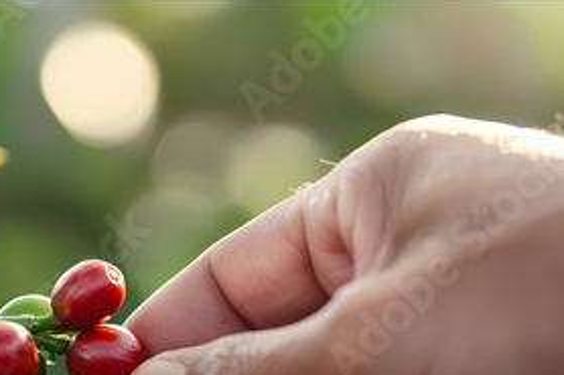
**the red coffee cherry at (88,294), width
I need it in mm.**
I'd say 14mm.

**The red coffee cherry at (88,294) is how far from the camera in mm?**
346mm, roughly.

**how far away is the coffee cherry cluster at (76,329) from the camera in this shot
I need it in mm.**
Close to 354mm.

